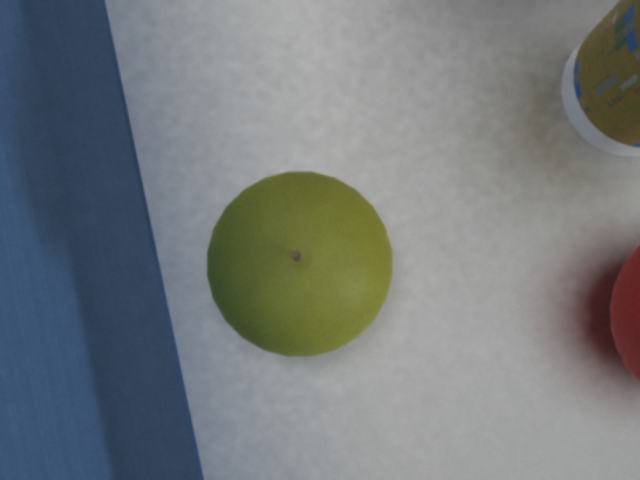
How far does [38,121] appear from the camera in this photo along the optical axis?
32.2 cm

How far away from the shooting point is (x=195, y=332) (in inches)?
11.84

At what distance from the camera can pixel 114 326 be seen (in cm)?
36.8

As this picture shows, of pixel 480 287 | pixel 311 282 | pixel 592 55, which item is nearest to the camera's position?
pixel 311 282

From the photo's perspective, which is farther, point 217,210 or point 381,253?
point 217,210

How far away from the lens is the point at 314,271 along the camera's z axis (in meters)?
0.246

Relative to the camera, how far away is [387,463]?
296mm

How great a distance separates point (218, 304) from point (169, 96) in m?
0.091

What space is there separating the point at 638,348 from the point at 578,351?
0.143ft

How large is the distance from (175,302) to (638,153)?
0.180 m

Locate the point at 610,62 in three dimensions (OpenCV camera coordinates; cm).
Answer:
(9.2, -5.6, 25.8)

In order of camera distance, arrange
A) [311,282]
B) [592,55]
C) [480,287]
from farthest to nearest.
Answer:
[480,287]
[592,55]
[311,282]

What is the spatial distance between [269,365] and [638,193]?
15.1 centimetres

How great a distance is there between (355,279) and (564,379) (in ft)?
0.328

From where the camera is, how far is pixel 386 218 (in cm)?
30.5

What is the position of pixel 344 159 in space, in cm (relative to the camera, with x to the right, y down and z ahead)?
(0.9, -3.0, 30.7)

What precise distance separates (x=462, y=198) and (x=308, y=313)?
0.291ft

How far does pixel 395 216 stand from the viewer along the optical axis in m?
0.305

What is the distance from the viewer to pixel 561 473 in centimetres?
29.5

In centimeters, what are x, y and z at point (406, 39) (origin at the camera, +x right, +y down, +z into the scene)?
(3.3, -7.6, 31.1)

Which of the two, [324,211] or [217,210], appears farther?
[217,210]

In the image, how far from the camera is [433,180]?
30.6 centimetres
